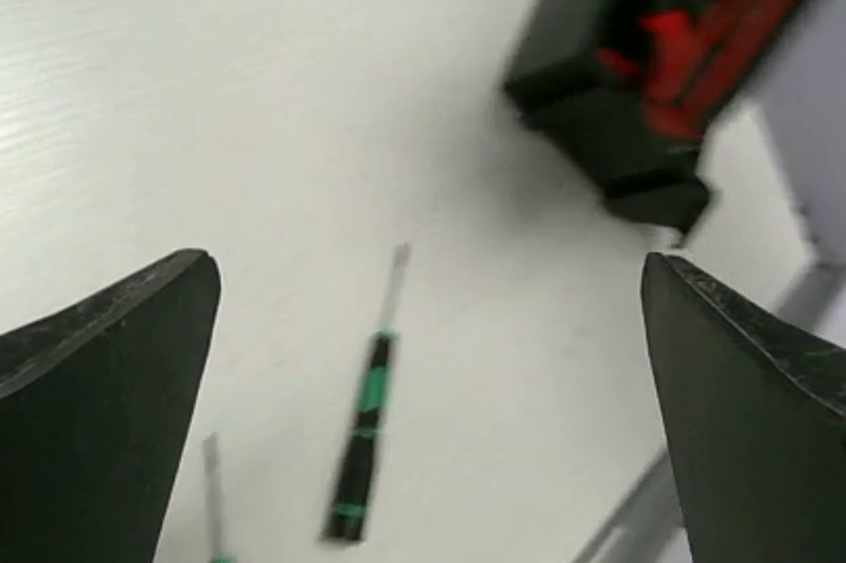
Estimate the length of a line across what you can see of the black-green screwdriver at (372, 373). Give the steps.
Real size ≈ 14.3 cm
Edges: (342, 541), (395, 248)
Size in pixels = sqrt((395 - 342)^2 + (541 - 248)^2) = 298 px
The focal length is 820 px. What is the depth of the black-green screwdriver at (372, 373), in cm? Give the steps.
Depth = focal length * real size / size in pixels = 820 * 14.3 / 298 = 39.3 cm
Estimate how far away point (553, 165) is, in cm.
52.7
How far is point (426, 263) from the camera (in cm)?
44.2
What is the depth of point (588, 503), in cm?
49.1
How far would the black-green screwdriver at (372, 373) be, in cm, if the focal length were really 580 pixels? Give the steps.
Depth = focal length * real size / size in pixels = 580 * 14.3 / 298 = 27.8 cm
